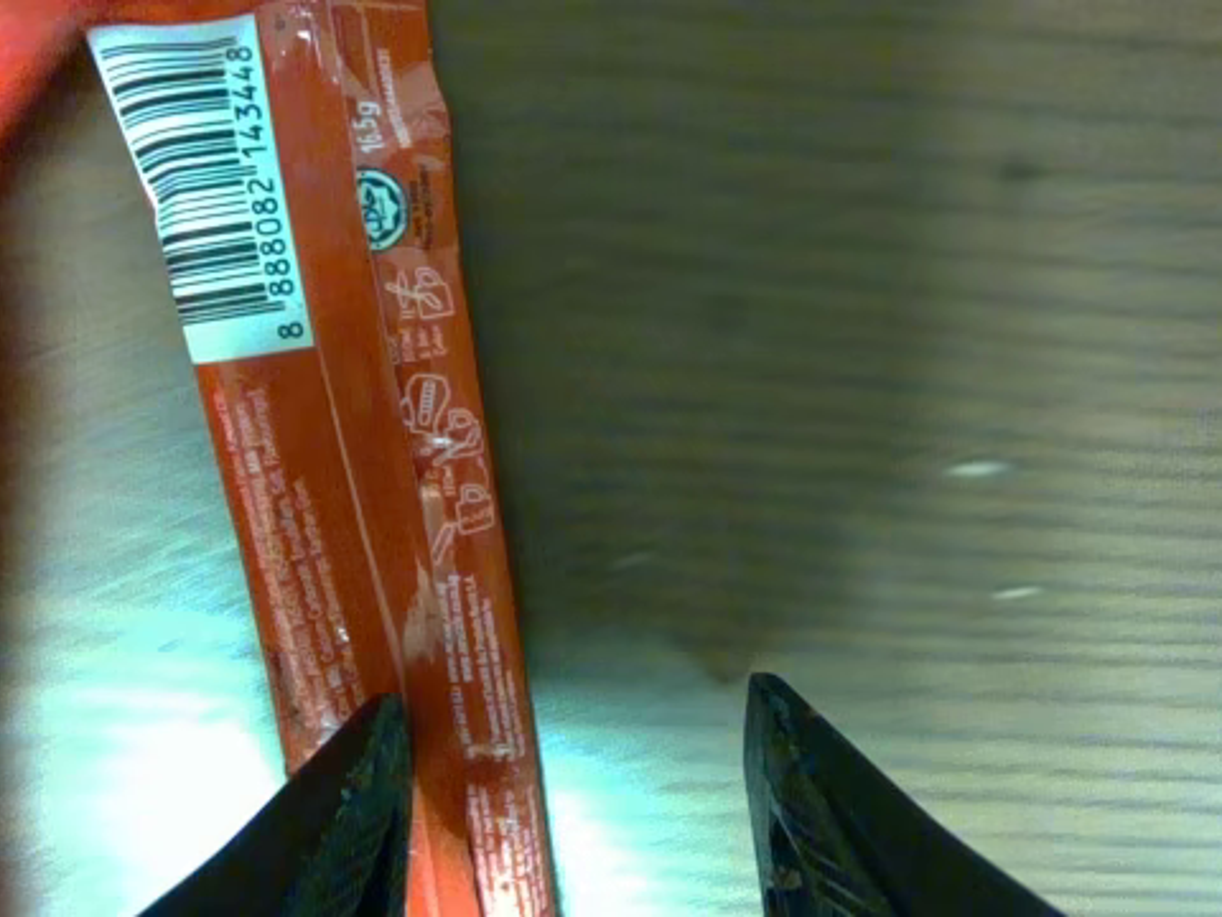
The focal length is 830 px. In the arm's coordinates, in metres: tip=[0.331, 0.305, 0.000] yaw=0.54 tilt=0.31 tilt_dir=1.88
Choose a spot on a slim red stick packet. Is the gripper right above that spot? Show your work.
Slim red stick packet: pixel (380, 602)
Spot straight below the gripper: (550, 719)
Error right in the image ≈ -0.020 m
Error up in the image ≈ 0.017 m
Image right, in the arm's axes = (cos(yaw), sin(yaw)) = (cos(0.54), sin(0.54)) = (0.858, 0.514)
Image up, in the arm's axes = (-sin(yaw), cos(yaw)) = (-0.514, 0.858)
Move = error right · image right + error up · image up = -0.020 · (0.858, 0.514) + 0.017 · (-0.514, 0.858) = (-0.026, 0.004) m
Goal = tip + move = (0.331, 0.305) + (-0.026, 0.004) = (0.305, 0.309) m
Distance to move = √((-0.026)² + 0.004²) = 0.026 m
Lined up (within 0.02 m)? 0.026 ≥ 0.02, so no
